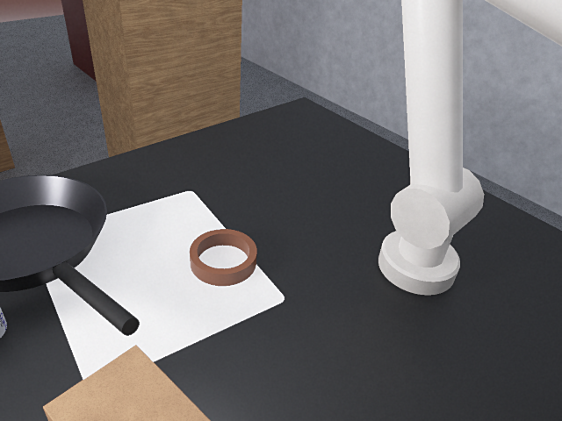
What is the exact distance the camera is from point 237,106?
2.137 m

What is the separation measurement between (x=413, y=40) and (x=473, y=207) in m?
0.236

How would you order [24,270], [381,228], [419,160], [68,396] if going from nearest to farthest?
1. [68,396]
2. [419,160]
3. [24,270]
4. [381,228]

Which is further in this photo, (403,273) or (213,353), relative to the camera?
(403,273)

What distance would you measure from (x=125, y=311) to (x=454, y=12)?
49.7cm

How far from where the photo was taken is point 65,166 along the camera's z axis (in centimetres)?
256.8

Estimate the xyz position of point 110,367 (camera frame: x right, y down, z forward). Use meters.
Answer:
(-0.182, 0.167, 0.510)

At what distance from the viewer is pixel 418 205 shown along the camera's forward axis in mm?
622

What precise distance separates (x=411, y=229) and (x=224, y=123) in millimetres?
563

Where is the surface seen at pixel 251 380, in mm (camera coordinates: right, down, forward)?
(-34, 199, 559)

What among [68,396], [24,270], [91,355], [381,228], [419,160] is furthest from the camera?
[381,228]

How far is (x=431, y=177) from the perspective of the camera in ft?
2.004

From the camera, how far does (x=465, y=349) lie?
0.617 m

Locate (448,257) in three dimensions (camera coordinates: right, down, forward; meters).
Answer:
(0.247, 0.069, 0.706)

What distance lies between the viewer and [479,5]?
96.91 inches

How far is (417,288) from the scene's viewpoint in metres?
0.678

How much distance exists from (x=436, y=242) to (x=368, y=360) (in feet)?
0.576

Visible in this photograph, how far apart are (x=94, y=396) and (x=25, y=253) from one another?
11.94 inches

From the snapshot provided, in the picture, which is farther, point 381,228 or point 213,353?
point 381,228

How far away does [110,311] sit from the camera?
537mm

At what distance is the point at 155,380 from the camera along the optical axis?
0.501 m

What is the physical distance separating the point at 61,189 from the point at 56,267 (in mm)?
205

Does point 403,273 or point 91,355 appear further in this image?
point 403,273
